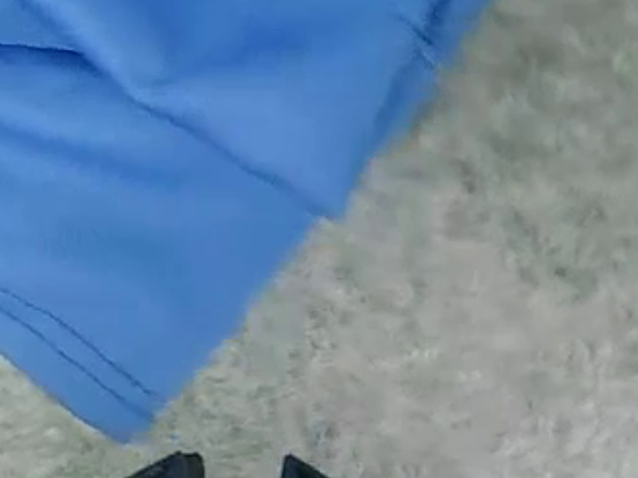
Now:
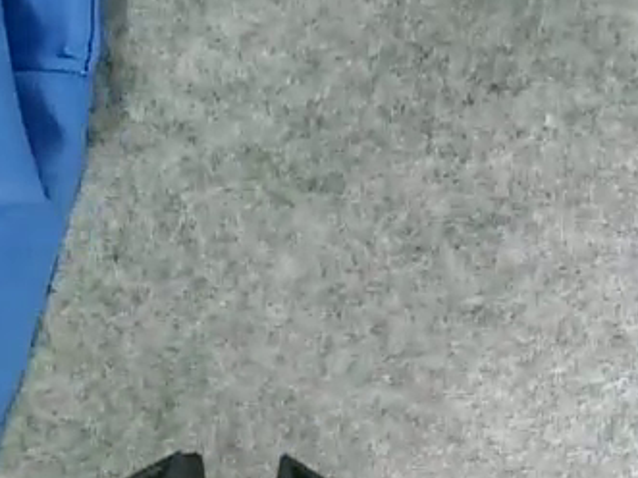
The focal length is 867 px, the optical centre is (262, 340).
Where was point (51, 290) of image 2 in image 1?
[269, 284]
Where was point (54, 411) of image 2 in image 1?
[217, 401]
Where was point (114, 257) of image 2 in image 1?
[343, 272]
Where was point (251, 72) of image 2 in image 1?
[559, 142]
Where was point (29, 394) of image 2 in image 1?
[199, 376]
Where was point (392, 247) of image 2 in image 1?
[611, 358]
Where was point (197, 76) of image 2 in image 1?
[503, 126]
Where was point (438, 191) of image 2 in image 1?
out of view
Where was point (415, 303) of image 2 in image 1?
[608, 418]
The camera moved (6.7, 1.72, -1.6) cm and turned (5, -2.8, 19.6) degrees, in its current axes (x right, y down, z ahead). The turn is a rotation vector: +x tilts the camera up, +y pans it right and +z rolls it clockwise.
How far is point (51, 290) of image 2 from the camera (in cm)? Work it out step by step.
Match in image 1: (269, 284)
Lens distortion: small
Corrected for the turn = (269, 284) rotated by (-5, 2.8, -19.6) degrees = (304, 352)
Disparity in x = 304 − 51 = 253 px
Pixels from centre = 304 − 262 = 42 px
Depth = (focal length × move right − pixels from centre × move ahead) ÷ disparity = (867 × 6.7 − 42 × (-1.6)) ÷ 253 = (5808.9 − (-67.2)) ÷ 253 = 5876.1 ÷ 253 = 23.2 cm
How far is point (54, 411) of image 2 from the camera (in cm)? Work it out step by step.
Match in image 1: (217, 401)
Lens distortion: small
Corrected for the turn = (217, 401) rotated by (-5, 2.8, -19.6) degrees = (295, 481)
Disparity in x = 295 − 54 = 241 px
Pixels from centre = 295 − 262 = 33 px
Depth = (focal length × move right − pixels from centre × move ahead) ÷ disparity = (867 × 6.7 − 33 × (-1.6)) ÷ 241 = (5808.9 − (-52.8)) ÷ 241 = 5861.7 ÷ 241 = 24.3 cm
